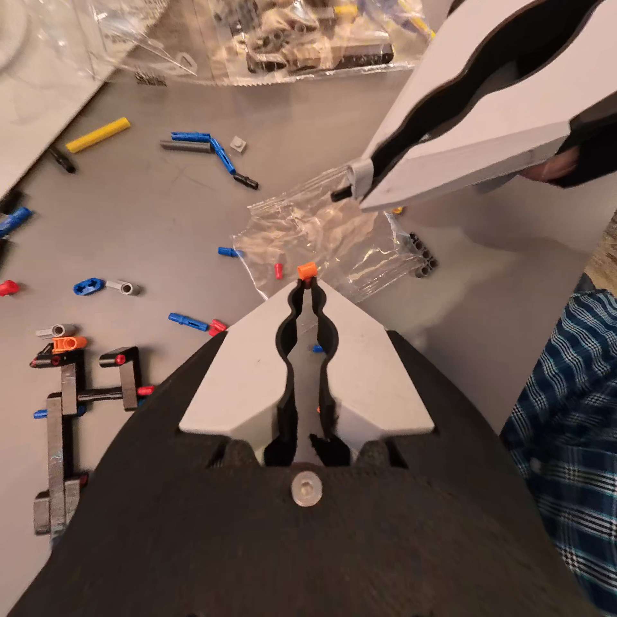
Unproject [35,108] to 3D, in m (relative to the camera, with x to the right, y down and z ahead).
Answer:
(-0.167, -0.122, 0.158)

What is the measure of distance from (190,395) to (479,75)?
0.473ft

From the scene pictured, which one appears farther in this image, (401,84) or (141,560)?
(401,84)

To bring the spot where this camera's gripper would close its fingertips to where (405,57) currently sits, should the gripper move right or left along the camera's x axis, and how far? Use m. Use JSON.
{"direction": "right", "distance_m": 0.071}

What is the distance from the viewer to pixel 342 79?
187 millimetres

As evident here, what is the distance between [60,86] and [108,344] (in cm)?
16.2

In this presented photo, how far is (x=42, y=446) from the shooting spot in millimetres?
154

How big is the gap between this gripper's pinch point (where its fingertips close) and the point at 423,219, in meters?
0.10

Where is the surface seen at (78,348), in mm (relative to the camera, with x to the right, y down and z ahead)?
(-139, 24, 156)

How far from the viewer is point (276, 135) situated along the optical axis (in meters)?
0.18

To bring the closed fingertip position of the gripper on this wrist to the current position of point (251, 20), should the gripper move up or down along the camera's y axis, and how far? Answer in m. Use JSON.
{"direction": "up", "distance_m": 0.178}

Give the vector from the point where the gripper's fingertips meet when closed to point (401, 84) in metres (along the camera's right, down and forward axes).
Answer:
(0.068, -0.150, 0.040)

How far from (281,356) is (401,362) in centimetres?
3.9

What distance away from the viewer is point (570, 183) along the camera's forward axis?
4.02 inches

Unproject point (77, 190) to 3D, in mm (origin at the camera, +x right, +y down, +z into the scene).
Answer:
(-145, -74, 162)

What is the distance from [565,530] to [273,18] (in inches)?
13.91

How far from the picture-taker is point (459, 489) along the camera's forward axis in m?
0.05

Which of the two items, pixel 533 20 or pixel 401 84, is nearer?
pixel 533 20

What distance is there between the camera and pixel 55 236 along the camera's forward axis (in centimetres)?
16.0

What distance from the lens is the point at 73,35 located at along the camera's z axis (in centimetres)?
16.1

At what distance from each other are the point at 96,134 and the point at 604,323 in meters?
0.42

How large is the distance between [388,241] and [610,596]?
0.21 metres

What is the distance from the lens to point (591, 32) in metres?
0.07

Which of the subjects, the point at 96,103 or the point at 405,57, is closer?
the point at 96,103

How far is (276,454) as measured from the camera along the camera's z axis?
169 mm

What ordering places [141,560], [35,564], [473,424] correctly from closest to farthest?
[141,560]
[473,424]
[35,564]

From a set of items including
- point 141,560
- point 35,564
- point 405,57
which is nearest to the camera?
point 141,560
